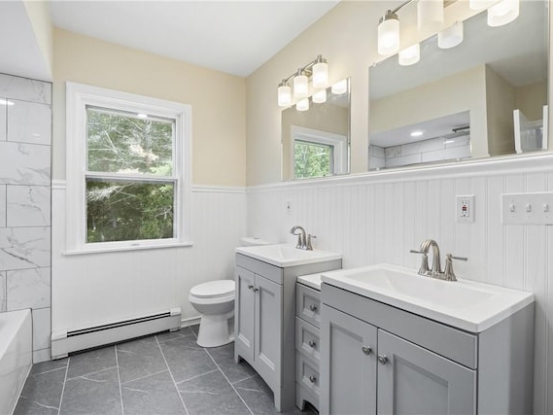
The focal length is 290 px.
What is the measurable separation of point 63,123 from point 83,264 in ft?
3.71

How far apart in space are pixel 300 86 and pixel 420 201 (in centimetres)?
129

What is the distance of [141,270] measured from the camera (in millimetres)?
2566

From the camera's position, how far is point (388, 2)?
1.62 metres

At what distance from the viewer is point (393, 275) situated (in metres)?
1.48

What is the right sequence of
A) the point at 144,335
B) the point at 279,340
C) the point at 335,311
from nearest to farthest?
the point at 335,311 < the point at 279,340 < the point at 144,335

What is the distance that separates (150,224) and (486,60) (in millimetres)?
2699

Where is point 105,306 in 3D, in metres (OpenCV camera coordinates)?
(-1.44, 0.83, 2.41)

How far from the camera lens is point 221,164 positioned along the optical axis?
299 centimetres

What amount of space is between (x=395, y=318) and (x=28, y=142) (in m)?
2.66

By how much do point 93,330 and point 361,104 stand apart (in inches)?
103

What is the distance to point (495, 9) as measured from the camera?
1219 millimetres

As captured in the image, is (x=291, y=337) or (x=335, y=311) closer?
(x=335, y=311)

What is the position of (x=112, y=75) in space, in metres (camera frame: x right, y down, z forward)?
(-1.41, -1.13, 2.45)

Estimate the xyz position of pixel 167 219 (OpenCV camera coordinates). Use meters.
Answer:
(-1.07, 0.11, 2.81)

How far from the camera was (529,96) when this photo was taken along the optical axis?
113 centimetres

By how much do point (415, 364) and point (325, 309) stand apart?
45 cm

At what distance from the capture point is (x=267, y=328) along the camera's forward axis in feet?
5.73

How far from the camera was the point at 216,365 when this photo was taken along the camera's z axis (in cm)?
207

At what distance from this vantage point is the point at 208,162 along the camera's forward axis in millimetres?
2907

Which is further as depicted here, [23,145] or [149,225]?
[149,225]

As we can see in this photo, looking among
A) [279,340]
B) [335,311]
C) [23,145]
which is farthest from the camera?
[23,145]
